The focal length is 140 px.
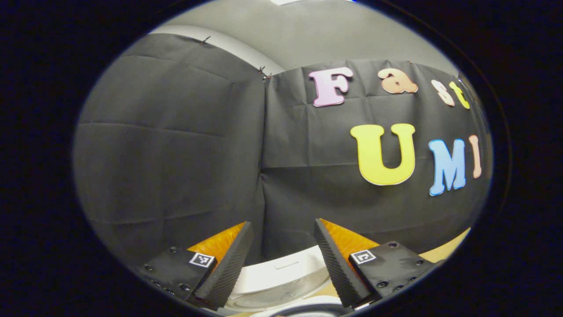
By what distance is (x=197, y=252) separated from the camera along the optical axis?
0.070m

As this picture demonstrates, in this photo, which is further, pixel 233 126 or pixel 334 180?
pixel 233 126

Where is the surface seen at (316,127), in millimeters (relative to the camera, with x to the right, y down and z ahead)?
(201, -225, 783)

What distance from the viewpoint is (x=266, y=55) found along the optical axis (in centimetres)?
202.2

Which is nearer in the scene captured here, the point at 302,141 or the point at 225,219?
the point at 225,219

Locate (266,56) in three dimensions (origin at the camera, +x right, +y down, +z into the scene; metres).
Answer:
(-0.313, -2.358, 2.032)

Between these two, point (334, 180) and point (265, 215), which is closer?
point (334, 180)

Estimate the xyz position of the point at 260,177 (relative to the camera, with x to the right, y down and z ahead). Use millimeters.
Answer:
(-137, 121, 883)

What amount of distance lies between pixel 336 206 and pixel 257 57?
269.6 cm

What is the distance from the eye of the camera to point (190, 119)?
0.531 meters

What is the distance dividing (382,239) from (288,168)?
72.2 centimetres

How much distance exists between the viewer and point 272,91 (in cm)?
100.9

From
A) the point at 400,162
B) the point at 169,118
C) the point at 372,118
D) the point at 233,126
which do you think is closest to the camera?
the point at 169,118

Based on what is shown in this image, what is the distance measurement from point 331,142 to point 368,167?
252 mm

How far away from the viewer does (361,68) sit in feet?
2.110

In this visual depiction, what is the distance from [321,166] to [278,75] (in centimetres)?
96.3

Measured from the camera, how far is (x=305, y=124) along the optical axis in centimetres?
82.9

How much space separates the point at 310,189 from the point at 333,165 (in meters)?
0.190

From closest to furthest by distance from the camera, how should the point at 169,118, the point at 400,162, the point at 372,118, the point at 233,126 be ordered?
the point at 169,118, the point at 400,162, the point at 372,118, the point at 233,126

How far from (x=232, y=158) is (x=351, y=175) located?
633 mm

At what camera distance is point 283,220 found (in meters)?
0.762

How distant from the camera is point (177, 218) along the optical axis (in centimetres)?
42.6

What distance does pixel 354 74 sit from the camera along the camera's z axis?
2.234 ft
